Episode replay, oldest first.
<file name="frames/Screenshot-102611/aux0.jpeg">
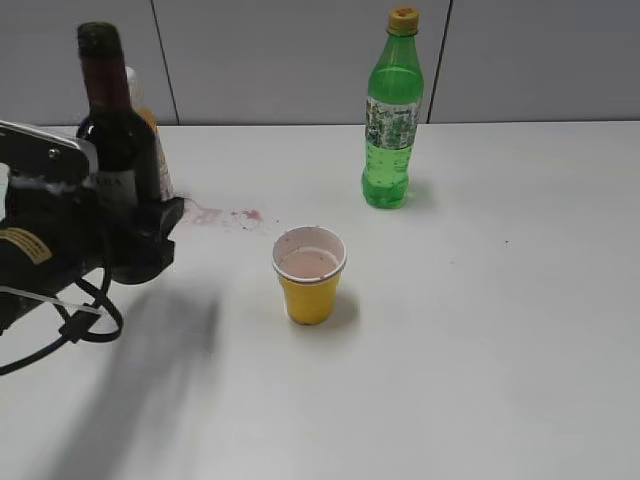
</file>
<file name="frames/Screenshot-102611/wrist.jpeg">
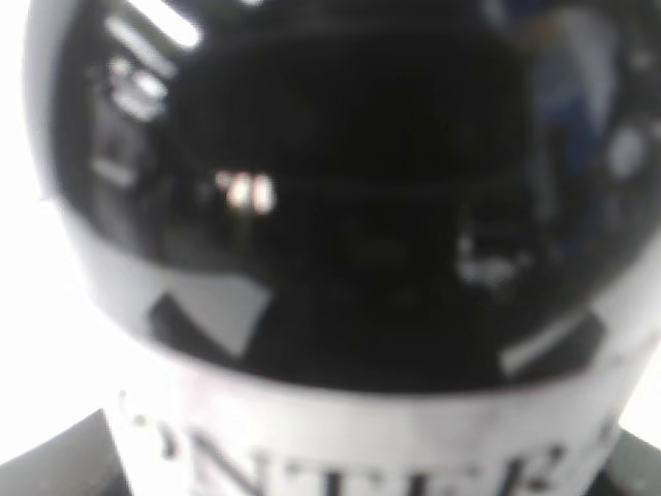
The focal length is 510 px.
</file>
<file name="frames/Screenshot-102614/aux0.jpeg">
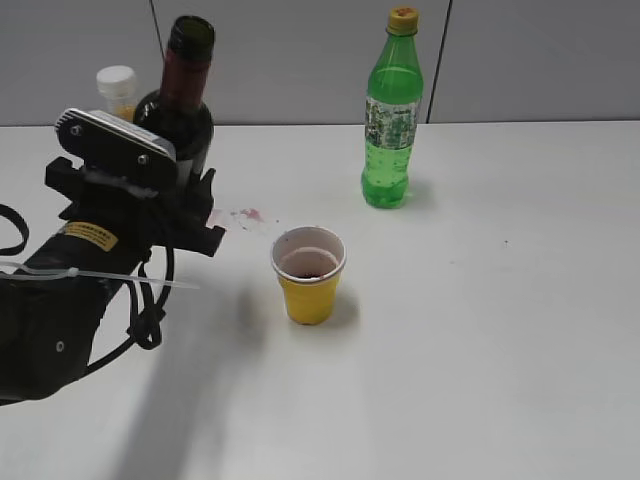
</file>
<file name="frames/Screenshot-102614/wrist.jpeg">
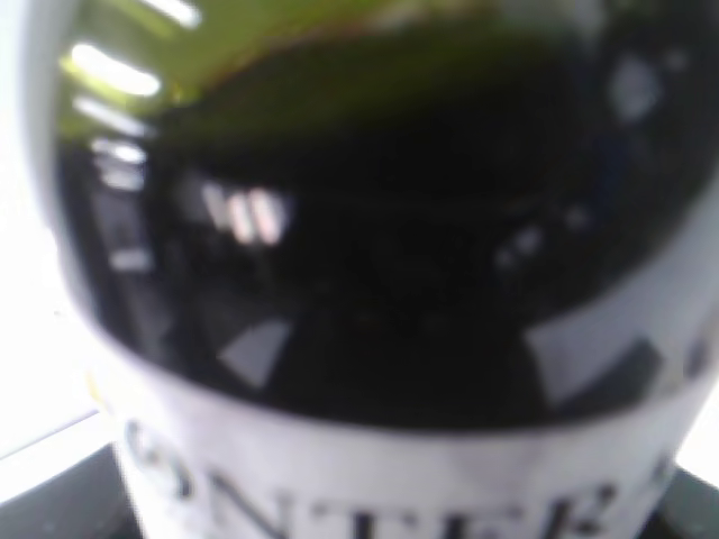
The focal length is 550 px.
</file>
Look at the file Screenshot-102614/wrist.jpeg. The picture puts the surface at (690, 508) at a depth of 6.7 centimeters.
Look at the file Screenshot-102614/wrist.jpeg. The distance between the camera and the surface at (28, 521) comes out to 6.3 centimeters.
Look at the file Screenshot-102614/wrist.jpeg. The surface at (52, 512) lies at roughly 6.6 centimeters from the camera.
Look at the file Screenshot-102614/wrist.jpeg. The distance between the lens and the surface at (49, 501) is 6.9 centimeters.
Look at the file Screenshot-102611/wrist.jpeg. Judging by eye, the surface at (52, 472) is 6.5 centimeters from the camera.
